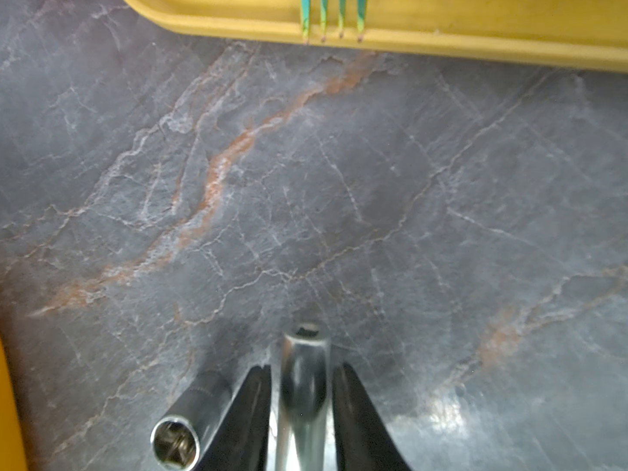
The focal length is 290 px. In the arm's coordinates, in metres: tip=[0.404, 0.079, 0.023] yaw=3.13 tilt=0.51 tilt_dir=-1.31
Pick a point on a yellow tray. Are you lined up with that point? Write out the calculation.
Yellow tray: at (443, 6)
Going straight down, the gripper lands at: (302, 380)
Offset right in the image ≈ 0.046 m
Offset up in the image ≈ 0.114 m
Image right, in the arm's axes = (cos(yaw), sin(yaw)) = (cos(3.13), sin(3.13)) = (-1.000, 0.012)
Image up, in the arm's axes = (-sin(yaw), cos(yaw)) = (-0.012, -1.000)
Move = offset right * image right + offset up * image up = 0.046 * (-1.000, 0.012) + 0.114 * (-0.012, -1.000) = (-0.047, -0.113) m
Target = tip + move = (0.404, 0.079) + (-0.047, -0.113) = (0.357, -0.034) m
Length of the move = sqrt((-0.047)^2 + (-0.113)^2) = 0.122 m
Lined up (within 0.02 m)? 0.122 >= 0.02, so no
